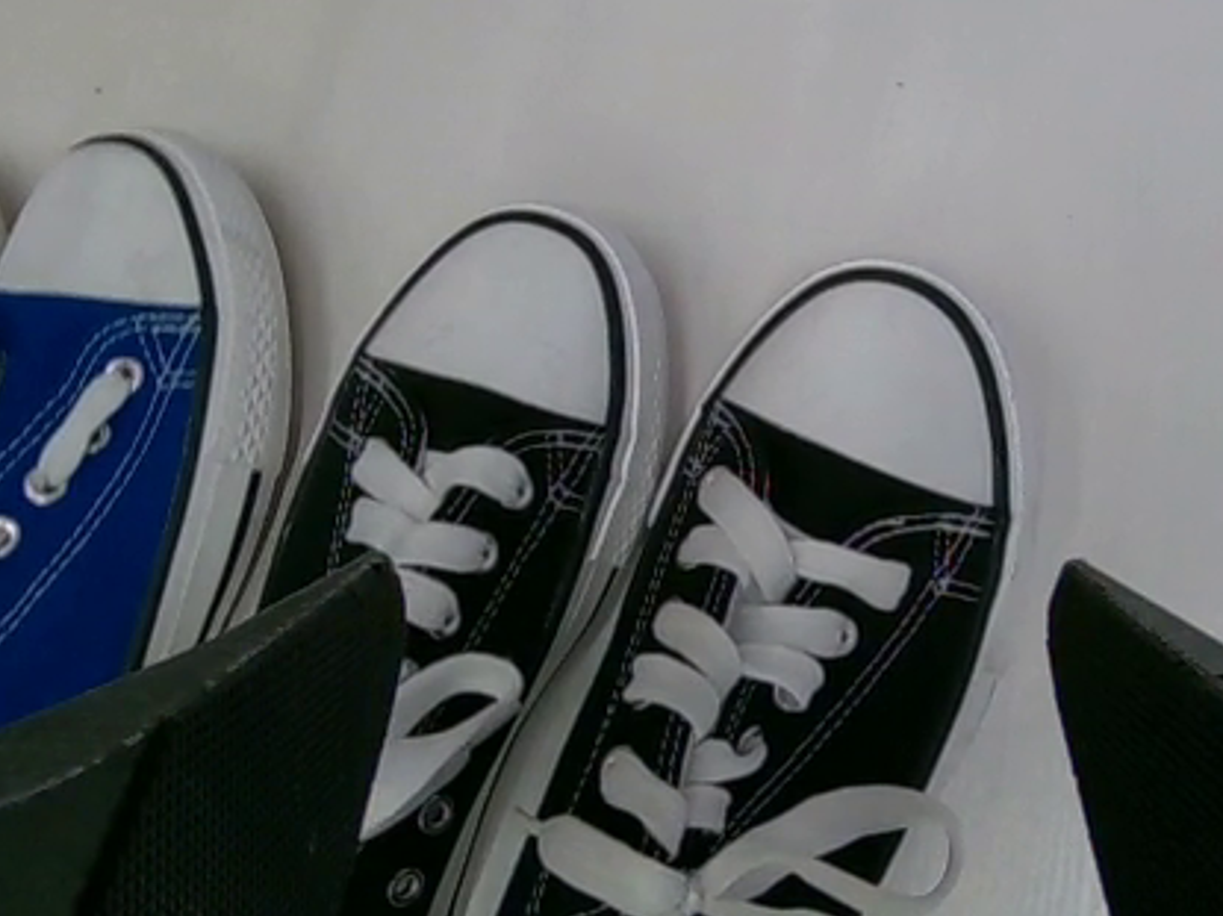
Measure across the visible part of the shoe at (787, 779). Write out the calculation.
True size ≈ 9.7 cm
Opposite edges: (596, 674), (955, 872)
Size in pixels = √((955 − 596)² + (872 − 674)²) = 410 px
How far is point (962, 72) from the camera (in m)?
0.330
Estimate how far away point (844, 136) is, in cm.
33.0
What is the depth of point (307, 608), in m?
0.123
